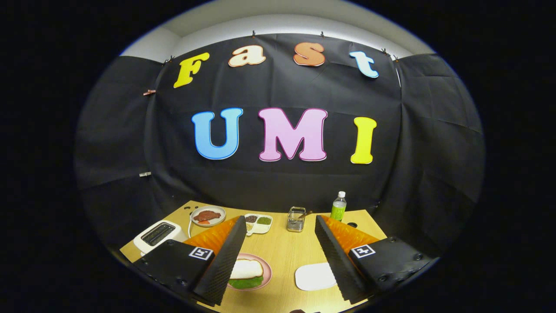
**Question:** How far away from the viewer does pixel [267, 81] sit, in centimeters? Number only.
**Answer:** 67.9

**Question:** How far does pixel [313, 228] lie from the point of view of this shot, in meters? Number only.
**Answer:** 0.618

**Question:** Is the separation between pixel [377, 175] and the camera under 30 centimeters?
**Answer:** No

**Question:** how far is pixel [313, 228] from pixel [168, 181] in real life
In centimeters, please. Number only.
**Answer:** 106.1

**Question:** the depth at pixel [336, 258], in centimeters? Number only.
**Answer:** 7.4

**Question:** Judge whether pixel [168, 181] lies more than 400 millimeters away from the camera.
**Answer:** Yes

